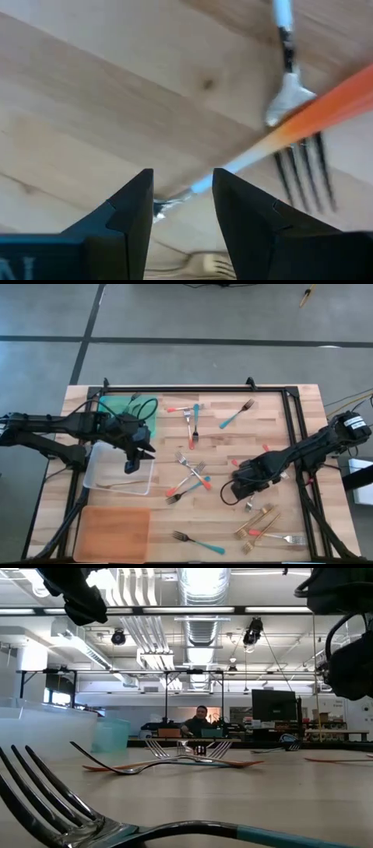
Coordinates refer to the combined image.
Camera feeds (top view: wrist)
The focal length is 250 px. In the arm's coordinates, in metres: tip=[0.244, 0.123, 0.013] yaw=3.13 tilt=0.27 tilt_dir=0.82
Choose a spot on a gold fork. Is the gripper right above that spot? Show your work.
Gold fork: at (205, 263)
Going straight down, the gripper lands at: (193, 152)
Offset right in the image ≈ 0.013 m
Offset up in the image ≈ -0.087 m
Image right, in the arm's axes = (cos(yaw), sin(yaw)) = (cos(3.13), sin(3.13)) = (-1.000, 0.012)
Image up, in the arm's axes = (-sin(yaw), cos(yaw)) = (-0.012, -1.000)
Move = offset right × image right + offset up × image up = 0.013 × (-1.000, 0.012) + (-0.087) × (-0.012, -1.000) = (-0.012, 0.087) m
Target = tip + move = (0.244, 0.123) + (-0.012, 0.087) = (0.232, 0.210) m
Distance to move = √((-0.012)² + 0.087²) = 0.088 m
Lined up (within 0.02 m)? 0.088 ≥ 0.02, so no
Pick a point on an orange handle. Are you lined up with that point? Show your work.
Orange handle: at (353, 89)
Going straight down, the gripper lands at: (193, 152)
Offset right in the image ≈ 0.061 m
Offset up in the image ≈ 0.037 m
Image right, in the arm's axes = (cos(yaw), sin(yaw)) = (cos(3.13), sin(3.13)) = (-1.000, 0.012)
Image up, in the arm's axes = (-sin(yaw), cos(yaw)) = (-0.012, -1.000)
Move = offset right × image right + offset up × image up = 0.061 × (-1.000, 0.012) + 0.037 × (-0.012, -1.000) = (-0.061, -0.036) m
Target = tip + move = (0.244, 0.123) + (-0.061, -0.036) = (0.183, 0.087) m
Distance to move = √((-0.061)² + (-0.036)²) = 0.071 m
Lined up (within 0.02 m)? 0.071 ≥ 0.02, so no
